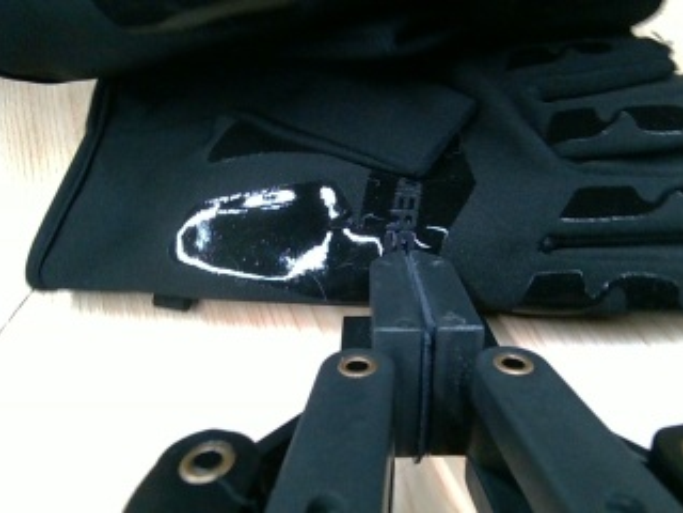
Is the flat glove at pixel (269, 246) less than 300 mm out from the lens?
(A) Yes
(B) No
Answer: A
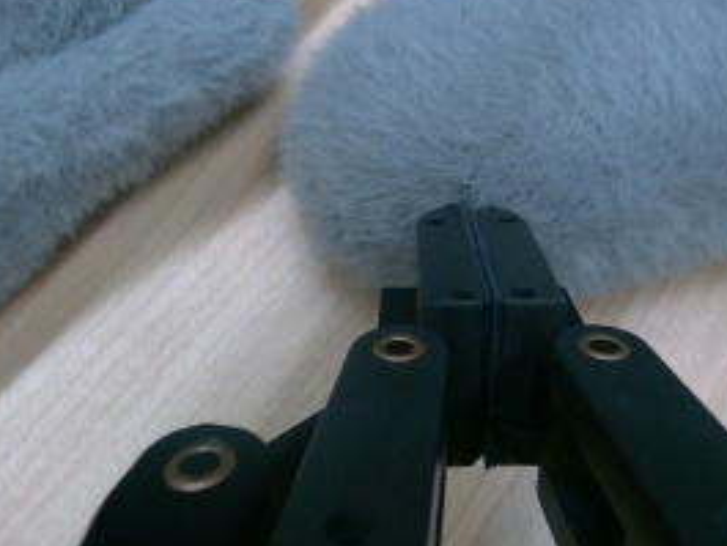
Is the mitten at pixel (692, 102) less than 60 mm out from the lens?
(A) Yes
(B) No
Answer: B
